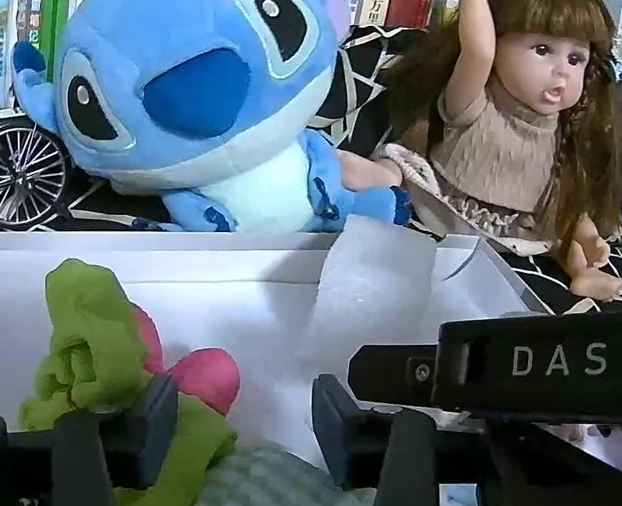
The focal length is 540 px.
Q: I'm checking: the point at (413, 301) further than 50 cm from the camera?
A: Nope
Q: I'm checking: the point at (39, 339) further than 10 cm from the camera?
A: Yep
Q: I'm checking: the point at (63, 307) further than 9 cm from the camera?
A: Yep
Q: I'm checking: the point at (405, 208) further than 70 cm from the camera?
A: Nope
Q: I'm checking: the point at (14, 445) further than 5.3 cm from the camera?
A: Yep
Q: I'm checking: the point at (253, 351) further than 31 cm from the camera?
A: Nope
